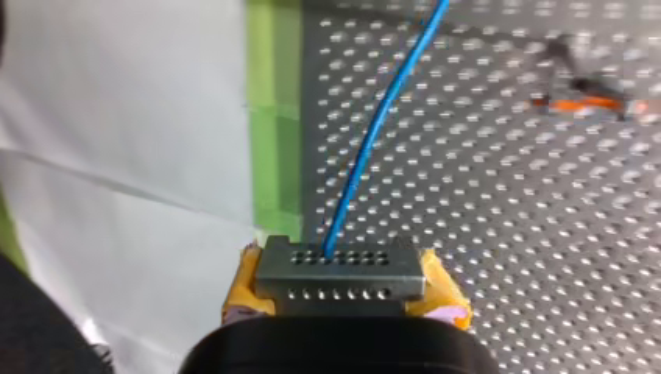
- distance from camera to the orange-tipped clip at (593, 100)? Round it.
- The orange-tipped clip at (593, 100) sits about 31 centimeters away.
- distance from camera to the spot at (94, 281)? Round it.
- The spot at (94, 281) sits about 63 centimeters away.
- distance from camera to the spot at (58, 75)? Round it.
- The spot at (58, 75) sits about 49 centimeters away.
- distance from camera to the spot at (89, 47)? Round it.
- The spot at (89, 47) sits about 46 centimeters away.
